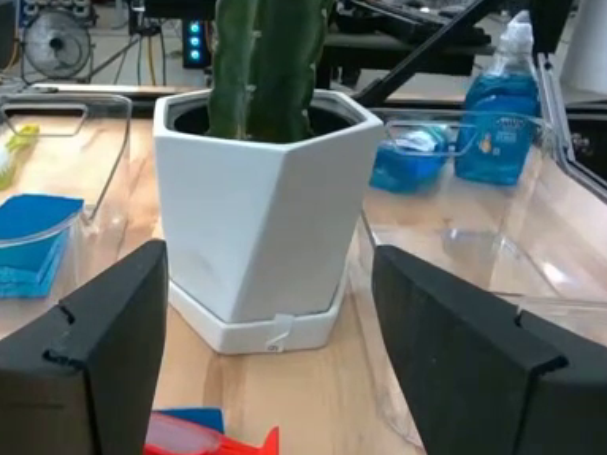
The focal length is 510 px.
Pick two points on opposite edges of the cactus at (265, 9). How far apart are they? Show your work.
Real span ~ 5.9 cm
Edge pixels: (217, 5), (327, 16)
Span in pixels = sqrt((327 - 217)**2 + (16 - 5)**2) = 111 px
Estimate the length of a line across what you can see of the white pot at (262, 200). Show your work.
Real span ~ 11.6 cm
Edge pixels: (164, 221), (354, 221)
Span in pixels = 354 - 164 = 190 px
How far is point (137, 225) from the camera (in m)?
0.440
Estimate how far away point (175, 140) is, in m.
0.285
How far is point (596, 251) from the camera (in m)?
0.428
